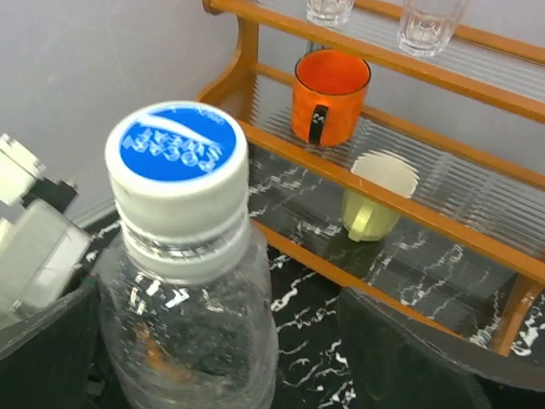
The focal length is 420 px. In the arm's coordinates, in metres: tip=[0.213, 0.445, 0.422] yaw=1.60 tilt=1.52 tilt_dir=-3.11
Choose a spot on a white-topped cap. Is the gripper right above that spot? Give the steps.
White-topped cap: pixel (175, 154)
Going straight down, the gripper lands at: (214, 295)
Error right in the picture: about -0.002 m
Error up in the picture: about -0.011 m (measured parallel to the ground, though from here the point appears above the landing spot)
Picture right, in the arm's axes = (cos(yaw), sin(yaw)) = (cos(1.60), sin(1.60)) = (-0.029, 1.000)
Picture up, in the arm's axes = (-sin(yaw), cos(yaw)) = (-1.000, -0.029)
Move = error right * picture right + error up * picture up = -0.002 * (-0.029, 1.000) + (-0.011) * (-1.000, -0.029) = (0.011, -0.002) m
Target = tip + move = (0.213, 0.445) + (0.011, -0.002) = (0.224, 0.443) m
Distance to move = sqrt(0.011^2 + (-0.002)^2) = 0.011 m
Lined up (within 0.02 m)? 0.011 < 0.02, so yes
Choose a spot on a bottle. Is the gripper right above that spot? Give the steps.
Bottle: pixel (189, 333)
Going straight down, the gripper lands at: (214, 295)
Error right in the picture: about -0.006 m
Error up in the picture: about -0.023 m
Picture right, in the arm's axes = (cos(yaw), sin(yaw)) = (cos(1.60), sin(1.60)) = (-0.029, 1.000)
Picture up, in the arm's axes = (-sin(yaw), cos(yaw)) = (-1.000, -0.029)
Move = error right * picture right + error up * picture up = -0.006 * (-0.029, 1.000) + (-0.023) * (-1.000, -0.029) = (0.023, -0.005) m
Target = tip + move = (0.213, 0.445) + (0.023, -0.005) = (0.236, 0.440) m
Distance to move = sqrt(0.023^2 + (-0.005)^2) = 0.024 m
Lined up (within 0.02 m)? 0.024 >= 0.02, so no
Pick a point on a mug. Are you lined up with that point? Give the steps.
Mug: pixel (330, 84)
Going straight down, the gripper lands at: (214, 295)
Error right in the picture: about 0.128 m
Error up in the picture: about 0.380 m
Picture right, in the arm's axes = (cos(yaw), sin(yaw)) = (cos(1.60), sin(1.60)) = (-0.029, 1.000)
Picture up, in the arm's axes = (-sin(yaw), cos(yaw)) = (-1.000, -0.029)
Move = error right * picture right + error up * picture up = 0.128 * (-0.029, 1.000) + 0.380 * (-1.000, -0.029) = (-0.384, 0.117) m
Target = tip + move = (0.213, 0.445) + (-0.384, 0.117) = (-0.171, 0.562) m
Distance to move = sqrt((-0.384)^2 + 0.117^2) = 0.401 m
Lined up (within 0.02 m)? 0.401 >= 0.02, so no
